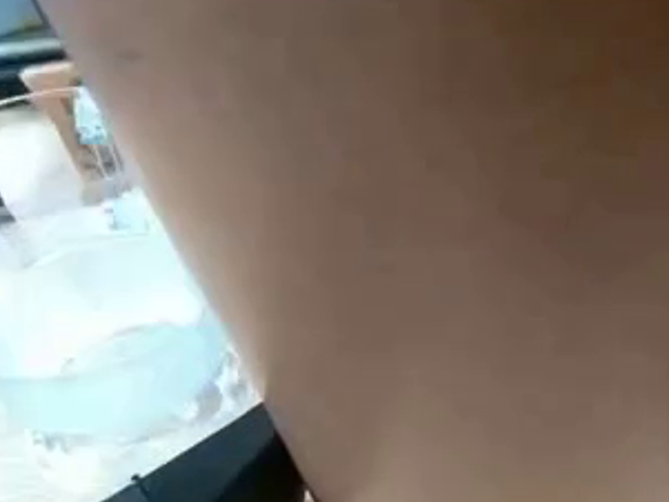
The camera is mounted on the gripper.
Question: depth of the surface at 123,196
[a] 34.0 centimetres
[b] 16.0 centimetres
[c] 7.6 centimetres
[d] 3.6 centimetres
Answer: [b] 16.0 centimetres

Question: How long would a straight line from the surface at 570,445 to the surface at 607,474 be?
Answer: 0.7 centimetres

Question: which one closer to camera, the surface at 254,65 or the surface at 310,367?
[a] the surface at 254,65
[b] the surface at 310,367
Answer: [a] the surface at 254,65

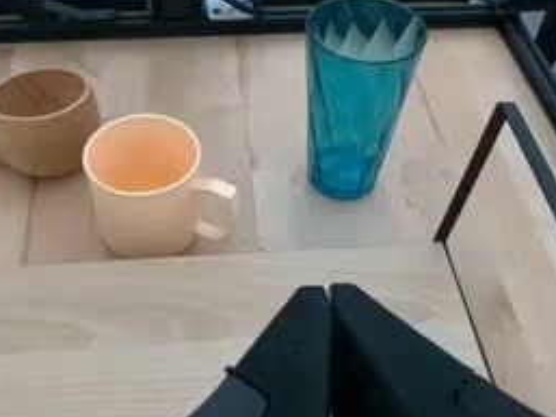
Question: depth of the surface at 453,132
[a] 67.7 centimetres
[b] 41.2 centimetres
[c] 25.1 centimetres
[d] 111.3 centimetres
Answer: [a] 67.7 centimetres

Question: How long would a straight line from the surface at 109,320 to the surface at 513,214 be?
[a] 123.1 centimetres
[b] 66.0 centimetres
[c] 229.7 centimetres
[d] 35.4 centimetres
Answer: [d] 35.4 centimetres

Question: which one closer to camera, the surface at 288,35 or the surface at 513,214?
[a] the surface at 288,35
[b] the surface at 513,214
Answer: [b] the surface at 513,214

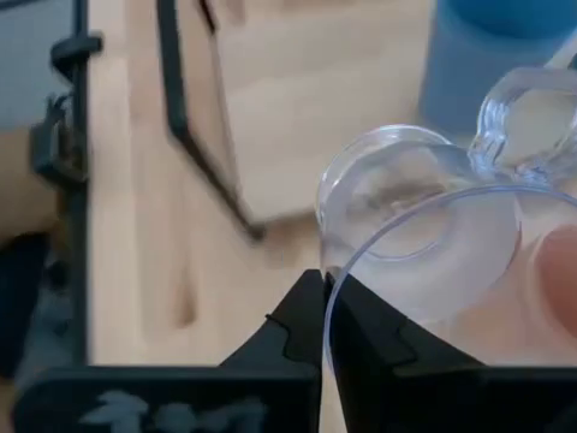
Question: depth of the surface at 308,31
[a] 57.0 centimetres
[b] 35.7 centimetres
Answer: [b] 35.7 centimetres

Question: How long would a straight line from the surface at 203,161 to the surface at 308,31 be?
[a] 22.2 centimetres
[b] 14.8 centimetres
Answer: [a] 22.2 centimetres

Question: which one closer to camera, the surface at 184,85 or the surface at 310,164?
[a] the surface at 310,164
[b] the surface at 184,85
Answer: [b] the surface at 184,85

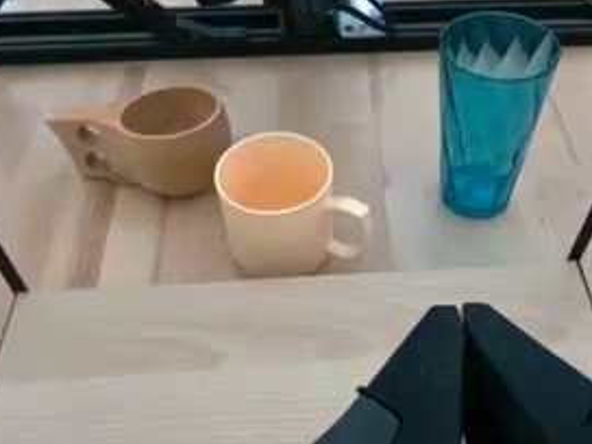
Question: depth of the surface at 418,186
[a] 33.0 centimetres
[b] 62.5 centimetres
[c] 17.4 centimetres
[d] 118.7 centimetres
Answer: [b] 62.5 centimetres

Question: How long would a straight line from the surface at 375,168 to the surface at 275,142 be?
[a] 24.0 centimetres
[b] 13.5 centimetres
Answer: [b] 13.5 centimetres

Question: which one closer to camera, the surface at 558,31 or the surface at 268,251?
[a] the surface at 558,31
[b] the surface at 268,251
Answer: [b] the surface at 268,251

